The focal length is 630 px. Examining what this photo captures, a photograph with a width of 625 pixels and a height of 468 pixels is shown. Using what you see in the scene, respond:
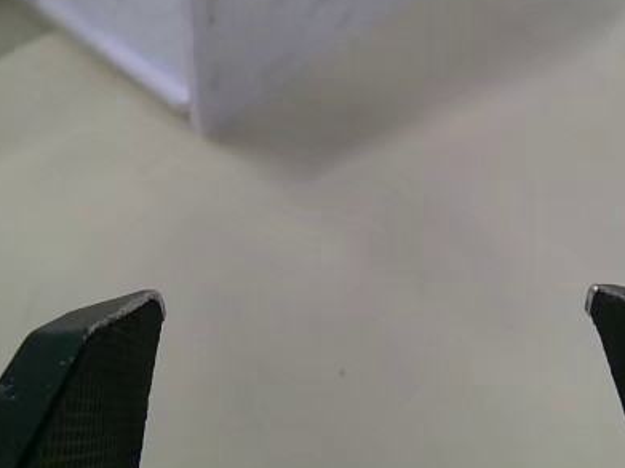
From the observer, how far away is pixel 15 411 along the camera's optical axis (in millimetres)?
62

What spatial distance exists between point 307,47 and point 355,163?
2.31 inches

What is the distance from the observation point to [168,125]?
247 mm

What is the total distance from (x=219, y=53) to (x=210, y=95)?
17 mm

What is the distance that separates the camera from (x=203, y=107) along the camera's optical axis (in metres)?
0.237

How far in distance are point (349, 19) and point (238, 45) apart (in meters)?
0.070

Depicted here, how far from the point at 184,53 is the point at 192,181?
0.148 ft

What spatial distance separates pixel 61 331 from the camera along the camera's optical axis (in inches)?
2.91

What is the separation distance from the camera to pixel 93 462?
7.1cm

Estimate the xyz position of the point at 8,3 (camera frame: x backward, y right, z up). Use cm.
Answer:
(-28.3, -13.5, 10.2)

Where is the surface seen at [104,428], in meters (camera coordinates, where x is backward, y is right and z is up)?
(-0.075, -0.025, -0.023)

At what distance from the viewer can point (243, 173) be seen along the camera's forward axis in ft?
0.776

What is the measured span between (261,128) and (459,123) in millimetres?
81

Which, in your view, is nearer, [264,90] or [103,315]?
[103,315]

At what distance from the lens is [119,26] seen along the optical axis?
245 mm

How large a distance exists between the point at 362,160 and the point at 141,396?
0.547ft

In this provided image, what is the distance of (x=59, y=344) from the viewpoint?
71 mm

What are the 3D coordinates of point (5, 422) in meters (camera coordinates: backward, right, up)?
(-0.061, -0.030, -0.018)

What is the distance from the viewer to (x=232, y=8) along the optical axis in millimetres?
217
